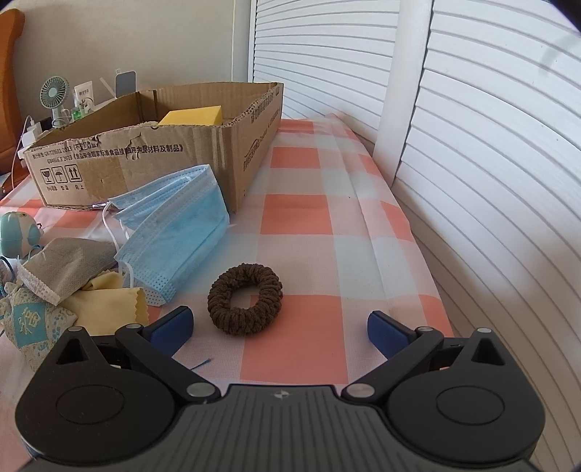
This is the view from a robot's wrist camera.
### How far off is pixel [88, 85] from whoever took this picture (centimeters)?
Looks like 48.0 centimeters.

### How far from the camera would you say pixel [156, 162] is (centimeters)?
Somewhere near 18.3 centimeters.

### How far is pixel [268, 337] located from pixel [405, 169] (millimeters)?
My estimate is 274 millimeters.

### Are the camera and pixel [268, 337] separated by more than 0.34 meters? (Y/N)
N

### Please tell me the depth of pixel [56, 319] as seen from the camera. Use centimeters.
It's roughly 11.7 centimeters from the lens.

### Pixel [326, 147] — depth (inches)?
Its depth is about 13.2 inches.

